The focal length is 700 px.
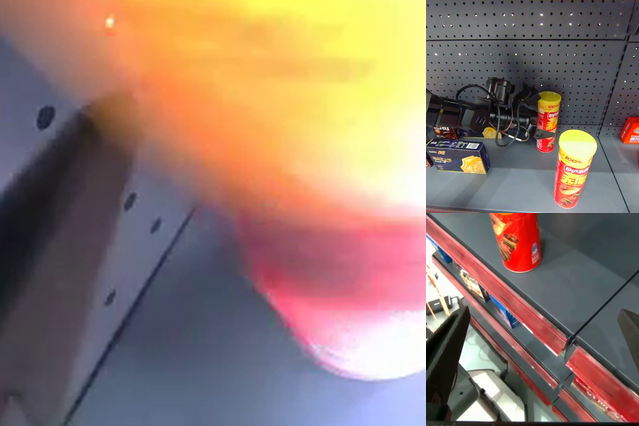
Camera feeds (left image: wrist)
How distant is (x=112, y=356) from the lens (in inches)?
8.25

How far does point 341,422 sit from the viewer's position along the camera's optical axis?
191 mm

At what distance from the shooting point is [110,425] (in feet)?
0.67

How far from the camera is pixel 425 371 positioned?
191 mm

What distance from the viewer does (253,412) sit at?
0.647ft

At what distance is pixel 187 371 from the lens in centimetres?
20.4

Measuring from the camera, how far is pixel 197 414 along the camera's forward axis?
0.20 metres

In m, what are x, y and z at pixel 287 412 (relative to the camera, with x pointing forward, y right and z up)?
(0.195, 0.021, -0.054)

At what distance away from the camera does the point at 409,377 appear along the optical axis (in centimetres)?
19.1

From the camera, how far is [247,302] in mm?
209
